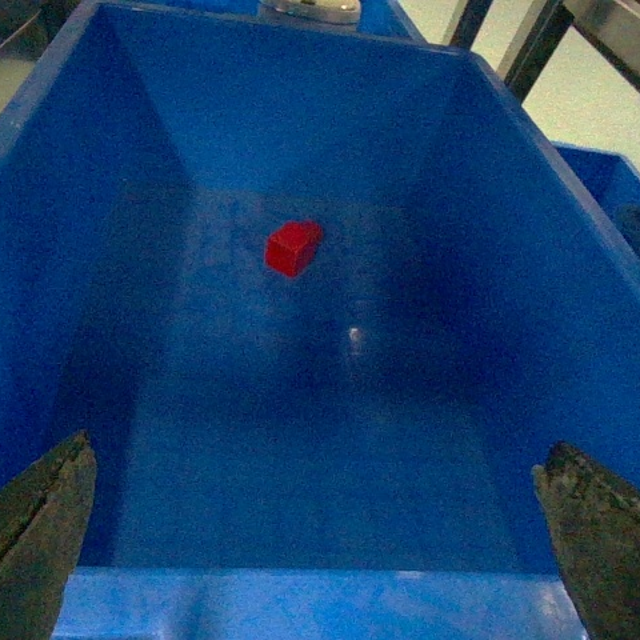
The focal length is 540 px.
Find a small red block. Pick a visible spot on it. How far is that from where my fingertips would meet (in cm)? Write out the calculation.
Where the fingertips would meet: at (315, 452), depth ≈ 10.1 cm
Small red block: at (294, 248), depth ≈ 48.0 cm
Ahead = object depth − fingertip depth = 48.0 − 10.1 = 37.9 cm
Right of the fingertips ≈ 1.4 cm
Down from the fingertips ≈ -9.8 cm
Straight-line distance = √(ahead² + right² + down²) = √(37.9² + 1.4² + (-9.8)²) = 39.2 cm
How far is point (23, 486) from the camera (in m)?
0.08
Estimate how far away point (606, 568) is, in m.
0.08
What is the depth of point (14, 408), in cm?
30.5
